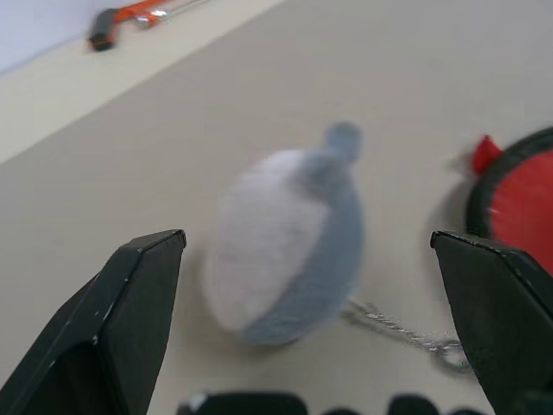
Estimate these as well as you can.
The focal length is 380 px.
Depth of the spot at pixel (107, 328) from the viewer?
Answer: about 6.1 cm
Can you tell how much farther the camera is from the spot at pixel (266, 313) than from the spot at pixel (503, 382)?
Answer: about 9.8 cm
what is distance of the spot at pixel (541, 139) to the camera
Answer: about 21.5 cm
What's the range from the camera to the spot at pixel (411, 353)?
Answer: about 15.4 cm
